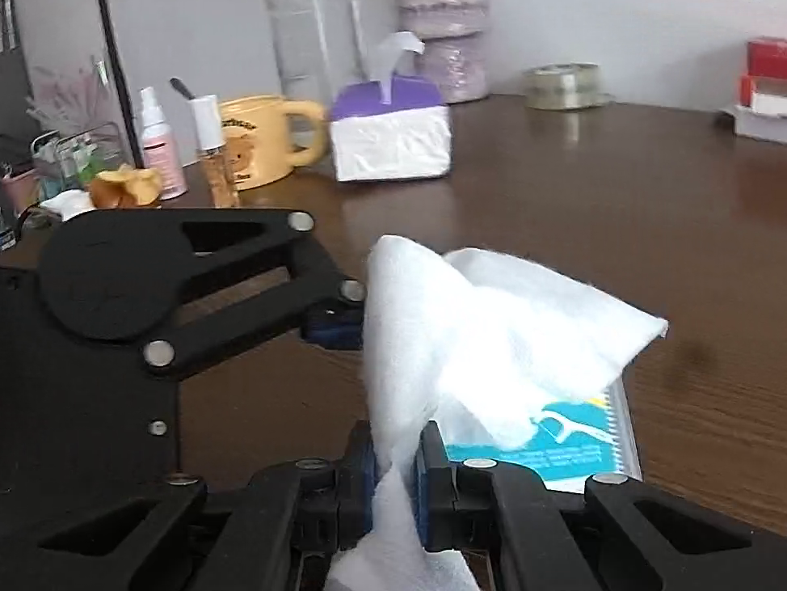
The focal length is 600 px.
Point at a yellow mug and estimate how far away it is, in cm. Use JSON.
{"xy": [262, 141], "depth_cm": 55.4}
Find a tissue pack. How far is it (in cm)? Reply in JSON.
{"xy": [391, 132], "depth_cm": 48.9}
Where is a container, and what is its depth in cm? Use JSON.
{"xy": [588, 445], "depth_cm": 16.9}
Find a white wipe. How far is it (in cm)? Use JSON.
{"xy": [483, 331], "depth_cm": 14.5}
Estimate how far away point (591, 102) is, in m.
0.696
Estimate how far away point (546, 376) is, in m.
0.150
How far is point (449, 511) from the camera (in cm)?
9.4
